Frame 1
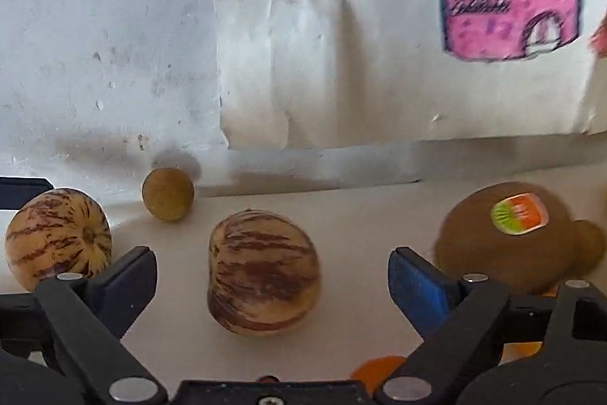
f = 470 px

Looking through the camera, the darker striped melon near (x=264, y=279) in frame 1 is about 164 mm away.
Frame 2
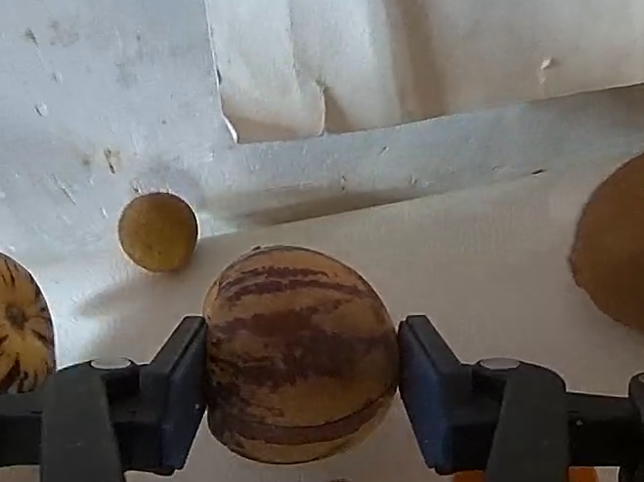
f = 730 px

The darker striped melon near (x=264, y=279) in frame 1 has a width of 43 mm.
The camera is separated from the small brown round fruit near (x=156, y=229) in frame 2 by 233 mm.
